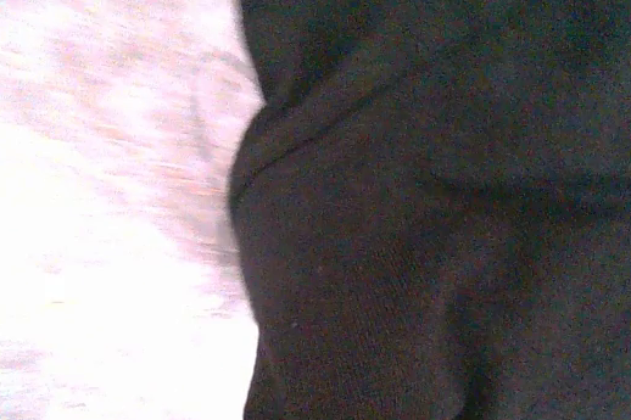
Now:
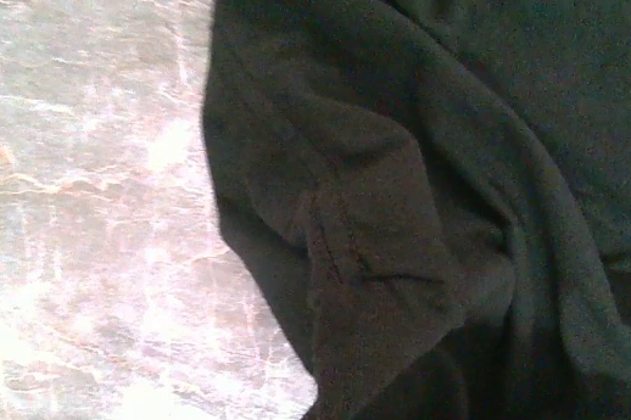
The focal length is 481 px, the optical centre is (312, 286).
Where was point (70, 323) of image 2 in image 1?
[106, 97]
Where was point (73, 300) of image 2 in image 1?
[118, 55]
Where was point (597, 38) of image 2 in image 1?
out of view
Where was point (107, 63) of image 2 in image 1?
out of view
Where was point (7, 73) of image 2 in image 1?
out of view
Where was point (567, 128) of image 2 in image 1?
out of view
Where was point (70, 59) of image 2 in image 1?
out of view
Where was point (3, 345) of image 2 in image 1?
out of view
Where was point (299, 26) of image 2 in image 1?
out of view
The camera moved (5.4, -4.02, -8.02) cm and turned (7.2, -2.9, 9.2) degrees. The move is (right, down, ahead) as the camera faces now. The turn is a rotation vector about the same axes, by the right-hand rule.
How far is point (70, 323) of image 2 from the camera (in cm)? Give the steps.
Same point in image 1: (106, 97)
Lens distortion: small
Without the rotation = (106, 97) rotated by (-7.2, 2.9, -9.2) degrees = (120, 198)
Shift in y = 198 − 323 = -125 px
Pixels from centre = 198 − 286 = -88 px
Depth = (focal length × move down − pixels from centre × move ahead) / shift = (481 × (-4.02) − (-88) × (-8.02)) / (-125) = (-1933.62 − 705.76) / (-125) = -2639.38 / (-125) = 21.1 cm
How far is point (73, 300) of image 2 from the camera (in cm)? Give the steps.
Same point in image 1: (118, 55)
Lens distortion: small
Without the rotation = (118, 55) rotated by (-7.2, 2.9, -9.2) degrees = (126, 158)
Shift in y = 158 − 300 = -142 px
Pixels from centre = 158 − 286 = -128 px
Depth = (focal length × move down − pixels from centre × move ahead) / shift = (481 × (-4.02) − (-128) × (-8.02)) / (-142) = (-1933.62 − 1026.56) / (-142) = -2960.18 / (-142) = 20.8 cm
